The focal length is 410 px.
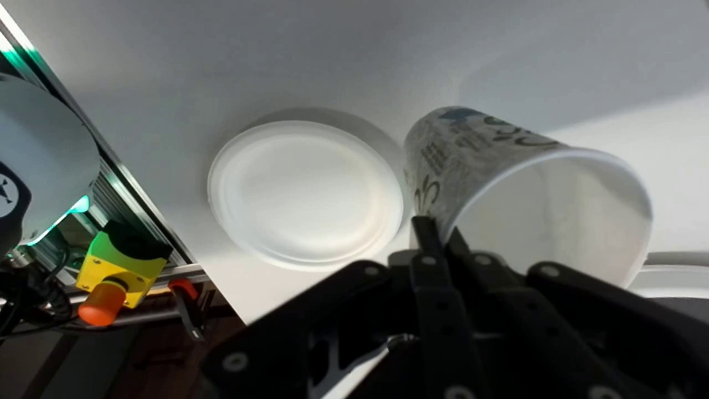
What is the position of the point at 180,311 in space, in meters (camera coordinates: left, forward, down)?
(0.246, 0.563, 0.153)

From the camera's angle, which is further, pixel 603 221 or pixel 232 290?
pixel 232 290

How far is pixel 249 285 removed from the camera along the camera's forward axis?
40.7cm

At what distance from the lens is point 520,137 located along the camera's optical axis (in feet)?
0.531

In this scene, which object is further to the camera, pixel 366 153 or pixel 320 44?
pixel 366 153

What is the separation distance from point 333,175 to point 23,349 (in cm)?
158.1

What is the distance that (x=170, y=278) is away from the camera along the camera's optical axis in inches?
21.41

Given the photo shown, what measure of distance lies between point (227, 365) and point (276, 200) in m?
0.253

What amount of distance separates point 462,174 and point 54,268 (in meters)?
0.577

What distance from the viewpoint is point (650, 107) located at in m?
0.271

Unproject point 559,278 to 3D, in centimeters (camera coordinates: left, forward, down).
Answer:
(-5.7, 11.6, 2.2)

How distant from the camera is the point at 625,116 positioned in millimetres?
276

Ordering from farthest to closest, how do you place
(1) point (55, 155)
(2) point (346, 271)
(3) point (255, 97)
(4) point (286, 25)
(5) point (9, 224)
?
(1) point (55, 155) → (5) point (9, 224) → (3) point (255, 97) → (4) point (286, 25) → (2) point (346, 271)

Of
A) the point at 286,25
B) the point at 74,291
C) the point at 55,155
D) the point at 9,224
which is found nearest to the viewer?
the point at 286,25

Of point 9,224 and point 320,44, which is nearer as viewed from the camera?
point 320,44

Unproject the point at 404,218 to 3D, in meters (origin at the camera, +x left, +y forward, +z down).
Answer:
(-0.039, 0.343, 0.014)

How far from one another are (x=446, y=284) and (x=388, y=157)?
20.2cm

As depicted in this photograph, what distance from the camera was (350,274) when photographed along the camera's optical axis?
0.118 m

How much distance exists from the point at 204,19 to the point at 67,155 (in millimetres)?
244

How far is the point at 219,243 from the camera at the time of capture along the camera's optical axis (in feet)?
1.213

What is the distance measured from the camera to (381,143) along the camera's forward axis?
0.297 meters

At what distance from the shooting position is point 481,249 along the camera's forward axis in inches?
8.37

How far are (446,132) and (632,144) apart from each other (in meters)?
0.179
